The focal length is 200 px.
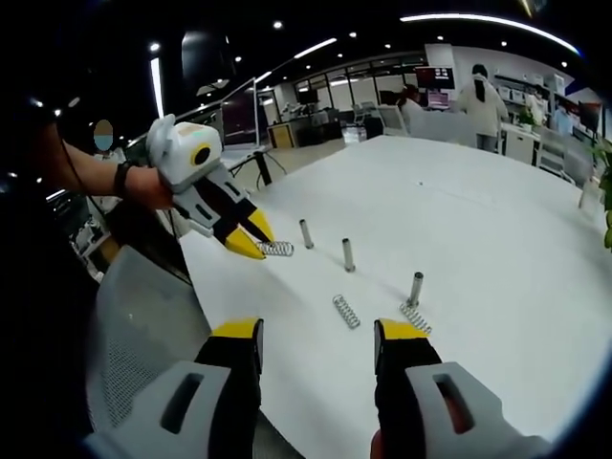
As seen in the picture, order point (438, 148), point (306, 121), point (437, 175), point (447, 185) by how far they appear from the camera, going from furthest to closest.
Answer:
point (306, 121) > point (438, 148) > point (437, 175) > point (447, 185)

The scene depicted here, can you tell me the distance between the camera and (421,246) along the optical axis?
312 mm

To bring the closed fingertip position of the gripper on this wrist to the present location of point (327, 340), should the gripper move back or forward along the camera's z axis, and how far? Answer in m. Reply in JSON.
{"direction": "forward", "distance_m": 0.098}

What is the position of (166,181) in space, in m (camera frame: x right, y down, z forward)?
(-0.162, -0.058, 0.176)

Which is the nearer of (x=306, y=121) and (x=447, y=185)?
(x=447, y=185)

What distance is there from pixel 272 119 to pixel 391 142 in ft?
18.45

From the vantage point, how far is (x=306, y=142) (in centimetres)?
476.2

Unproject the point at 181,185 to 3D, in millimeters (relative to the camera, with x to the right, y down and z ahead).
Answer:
(-145, -52, 183)

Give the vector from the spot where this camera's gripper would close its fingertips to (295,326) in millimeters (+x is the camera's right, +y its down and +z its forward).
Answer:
(-29, 62, 124)

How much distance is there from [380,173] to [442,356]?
548 mm

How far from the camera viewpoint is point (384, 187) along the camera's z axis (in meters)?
0.51

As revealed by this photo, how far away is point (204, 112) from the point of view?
187.95 inches

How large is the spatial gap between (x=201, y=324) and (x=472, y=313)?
1.379 ft

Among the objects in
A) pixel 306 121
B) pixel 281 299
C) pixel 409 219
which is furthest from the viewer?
pixel 306 121

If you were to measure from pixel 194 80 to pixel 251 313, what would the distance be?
18.720 ft

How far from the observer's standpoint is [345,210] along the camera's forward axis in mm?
457

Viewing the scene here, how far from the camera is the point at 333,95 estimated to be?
5.01 metres

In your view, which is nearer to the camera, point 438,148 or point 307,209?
point 307,209

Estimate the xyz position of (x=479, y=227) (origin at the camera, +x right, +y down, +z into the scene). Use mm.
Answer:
(332, -13, 306)

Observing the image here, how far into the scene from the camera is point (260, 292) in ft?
1.03

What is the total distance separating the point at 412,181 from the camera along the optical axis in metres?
0.52

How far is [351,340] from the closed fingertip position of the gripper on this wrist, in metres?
0.12

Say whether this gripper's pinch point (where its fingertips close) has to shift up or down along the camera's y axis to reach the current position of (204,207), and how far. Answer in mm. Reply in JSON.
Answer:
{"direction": "up", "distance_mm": 91}

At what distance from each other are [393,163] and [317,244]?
1.539ft

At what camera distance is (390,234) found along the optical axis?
356 millimetres

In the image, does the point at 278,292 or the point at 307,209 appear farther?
the point at 307,209

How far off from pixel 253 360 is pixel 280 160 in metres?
4.39
